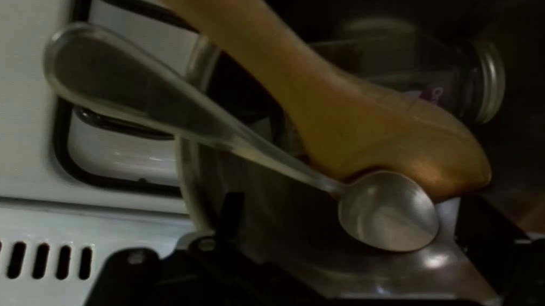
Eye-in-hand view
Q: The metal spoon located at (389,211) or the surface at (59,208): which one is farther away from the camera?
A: the surface at (59,208)
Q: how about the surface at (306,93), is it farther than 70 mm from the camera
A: yes
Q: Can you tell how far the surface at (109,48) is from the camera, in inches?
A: about 4.1 in
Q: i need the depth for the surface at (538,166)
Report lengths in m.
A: about 0.178 m
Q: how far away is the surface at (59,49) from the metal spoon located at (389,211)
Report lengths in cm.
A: about 13.8 cm
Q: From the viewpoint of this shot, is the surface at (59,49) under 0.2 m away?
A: yes
